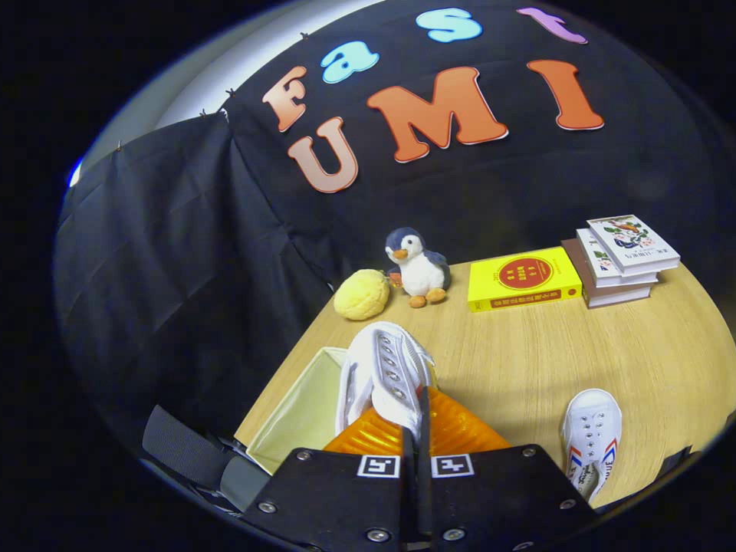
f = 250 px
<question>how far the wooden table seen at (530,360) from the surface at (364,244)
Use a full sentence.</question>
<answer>Measured in 3D, the distance from the wooden table seen at (530,360) to the surface at (364,244) is 816 millimeters.</answer>
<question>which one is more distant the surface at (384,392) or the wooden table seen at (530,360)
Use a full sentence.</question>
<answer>Of the surface at (384,392) and the wooden table seen at (530,360), the more distant from the viewpoint is the wooden table seen at (530,360).</answer>
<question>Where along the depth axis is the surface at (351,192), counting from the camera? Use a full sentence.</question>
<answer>From where the picture was taken, the surface at (351,192) is about 907 millimeters away.</answer>
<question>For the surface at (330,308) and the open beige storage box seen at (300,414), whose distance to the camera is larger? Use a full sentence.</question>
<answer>Between the surface at (330,308) and the open beige storage box seen at (300,414), the more distant from the lens is the surface at (330,308).</answer>
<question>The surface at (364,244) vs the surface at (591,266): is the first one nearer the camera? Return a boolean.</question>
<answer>false</answer>
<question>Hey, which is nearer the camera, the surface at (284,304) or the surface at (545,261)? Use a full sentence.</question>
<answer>Checking the surface at (284,304) against the surface at (545,261), the one with less depth is the surface at (545,261).</answer>
